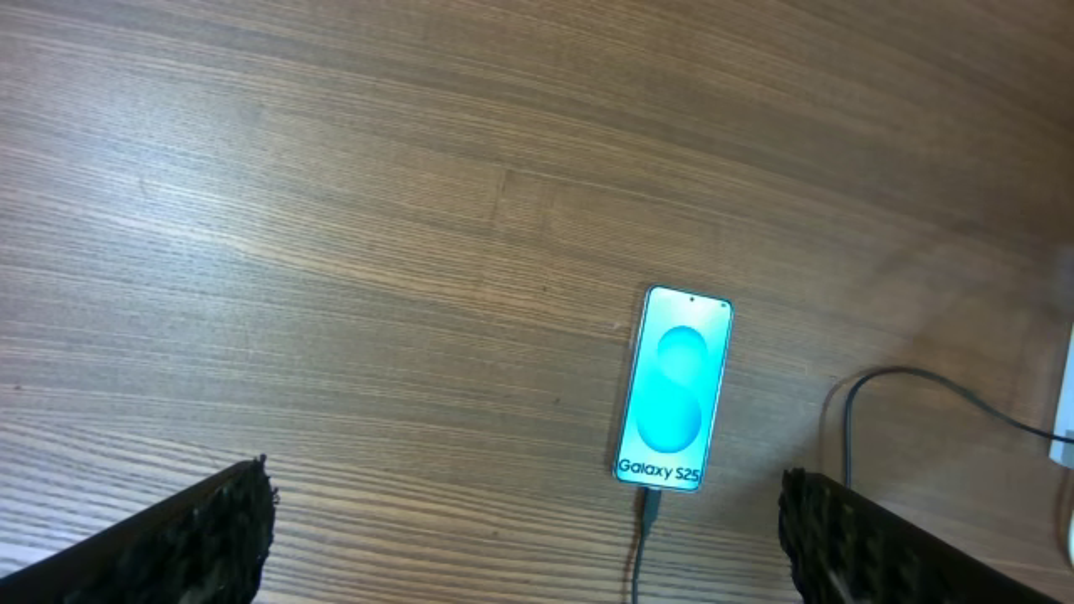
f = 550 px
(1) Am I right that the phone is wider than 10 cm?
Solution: no
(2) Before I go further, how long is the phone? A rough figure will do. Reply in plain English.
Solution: About 15 cm.
